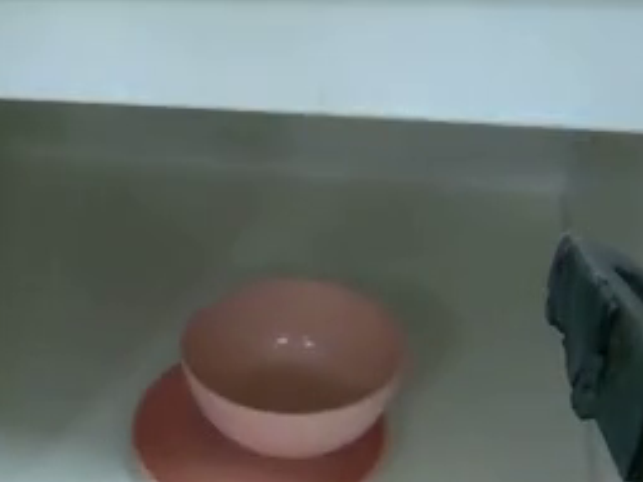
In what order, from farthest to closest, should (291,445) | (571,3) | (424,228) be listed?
(424,228), (291,445), (571,3)

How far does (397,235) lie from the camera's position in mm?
752

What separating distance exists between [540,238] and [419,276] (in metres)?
0.119

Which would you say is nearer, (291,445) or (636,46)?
(636,46)

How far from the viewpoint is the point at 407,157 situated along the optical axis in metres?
0.834

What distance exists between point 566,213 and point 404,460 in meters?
0.321

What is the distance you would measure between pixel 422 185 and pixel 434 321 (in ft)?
0.662

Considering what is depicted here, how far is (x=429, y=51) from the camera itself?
0.896ft

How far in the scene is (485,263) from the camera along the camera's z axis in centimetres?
72.0

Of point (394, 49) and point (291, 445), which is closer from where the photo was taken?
point (394, 49)

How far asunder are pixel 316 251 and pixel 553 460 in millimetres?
277

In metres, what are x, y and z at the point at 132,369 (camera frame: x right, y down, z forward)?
(-0.141, 0.097, 0.602)

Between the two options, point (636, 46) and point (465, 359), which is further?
point (465, 359)

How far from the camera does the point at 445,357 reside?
2.039ft

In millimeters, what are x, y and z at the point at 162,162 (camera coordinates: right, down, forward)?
(-166, -80, 855)

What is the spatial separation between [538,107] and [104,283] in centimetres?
48.6

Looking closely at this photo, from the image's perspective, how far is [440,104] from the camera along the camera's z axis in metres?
0.286

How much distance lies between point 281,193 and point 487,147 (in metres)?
0.202

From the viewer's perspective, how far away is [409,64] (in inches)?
10.93

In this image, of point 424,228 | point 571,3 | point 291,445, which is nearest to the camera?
point 571,3

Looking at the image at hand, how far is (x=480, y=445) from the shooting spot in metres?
0.548

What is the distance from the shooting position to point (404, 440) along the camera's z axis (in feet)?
1.805

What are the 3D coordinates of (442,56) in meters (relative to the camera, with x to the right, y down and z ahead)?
(0.037, -0.058, 0.274)
